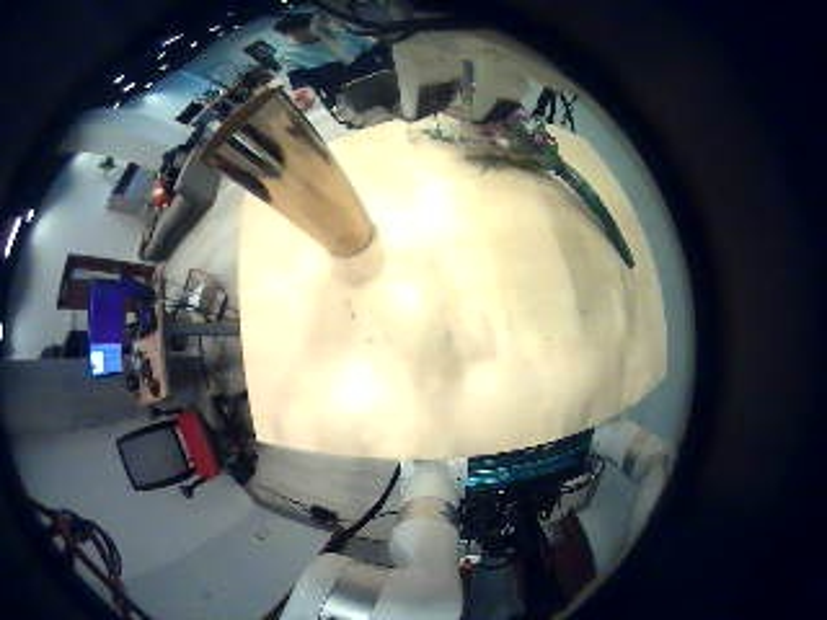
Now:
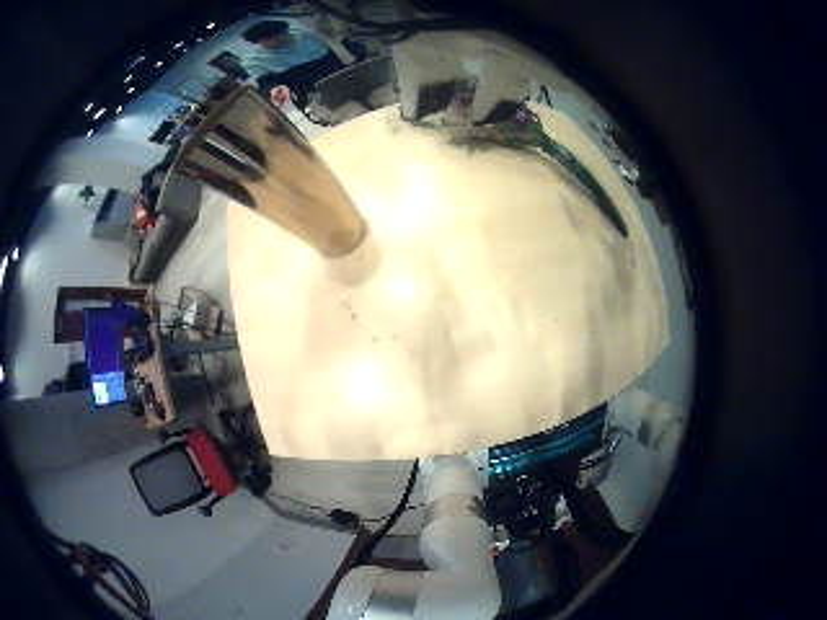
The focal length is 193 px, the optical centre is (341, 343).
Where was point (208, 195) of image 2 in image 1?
[226, 183]
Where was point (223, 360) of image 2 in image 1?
[222, 345]
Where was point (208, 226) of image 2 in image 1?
[222, 212]
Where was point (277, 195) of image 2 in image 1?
[292, 192]
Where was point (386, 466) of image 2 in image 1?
[367, 465]
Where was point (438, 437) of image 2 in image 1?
[421, 442]
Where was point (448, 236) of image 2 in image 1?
[454, 249]
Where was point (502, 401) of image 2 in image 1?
[488, 415]
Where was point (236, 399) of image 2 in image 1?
[231, 385]
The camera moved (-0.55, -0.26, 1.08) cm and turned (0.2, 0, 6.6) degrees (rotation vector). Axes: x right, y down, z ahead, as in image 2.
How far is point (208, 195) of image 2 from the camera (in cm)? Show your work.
Same point in image 1: (226, 183)
Lens distortion: too large to triangulate
Depth by eye ~ 168.5 cm
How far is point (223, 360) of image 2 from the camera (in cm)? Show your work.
Same point in image 1: (222, 345)
Lens distortion: too large to triangulate
Depth by eye ~ 159.3 cm
